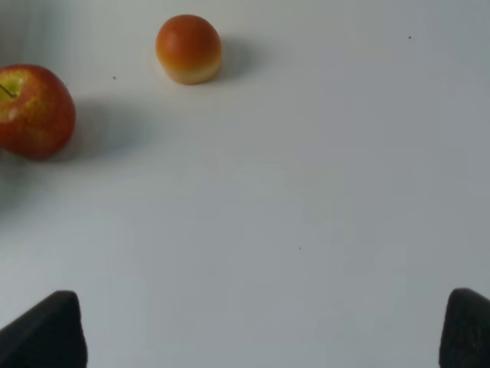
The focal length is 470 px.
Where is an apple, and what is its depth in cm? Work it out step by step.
Location: (33, 111)
Edges: (37, 66), (37, 159)
Size in the image = 159 − 66 = 93 px
Real size ≈ 8.2 cm
Depth = focal length × real size ÷ size in the image = 470 × 8.2 ÷ 93 = 41.4 cm
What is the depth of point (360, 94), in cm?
47.6
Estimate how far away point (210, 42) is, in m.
0.46
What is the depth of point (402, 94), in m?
0.48
